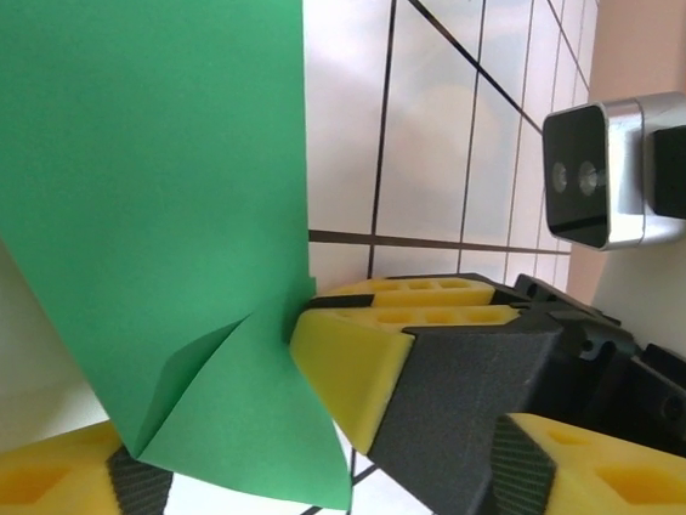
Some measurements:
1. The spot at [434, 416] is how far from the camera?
That's 4.8 inches.
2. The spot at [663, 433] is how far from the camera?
That's 4.5 inches.
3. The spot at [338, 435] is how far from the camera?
That's 6.8 inches.
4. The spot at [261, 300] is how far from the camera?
That's 5.3 inches.
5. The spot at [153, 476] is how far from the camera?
That's 3.3 inches.
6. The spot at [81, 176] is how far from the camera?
That's 3.4 inches.
